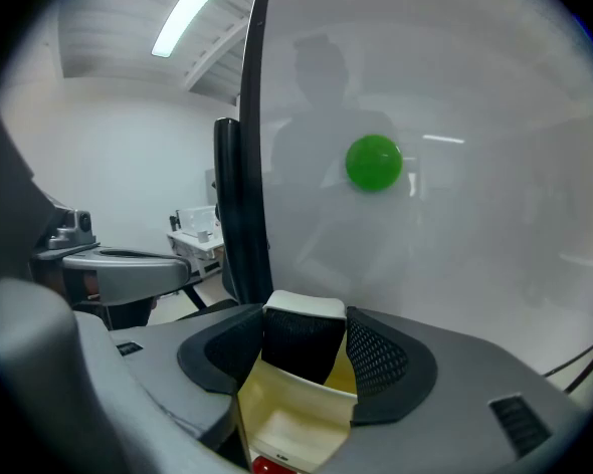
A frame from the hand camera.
What's the camera depth reading for the eraser at column 302, row 339?
8.9 cm
Could you work out the distance between the eraser at column 302, row 339 and the point at column 247, row 159?
13.1 cm
Let me know the depth of the point at column 273, row 209.
10.9 cm
Depth to the point at column 277, row 138, please.
9.3 cm
Any idea how far the point at column 273, row 209 is from the point at column 277, row 138?
5.1 cm
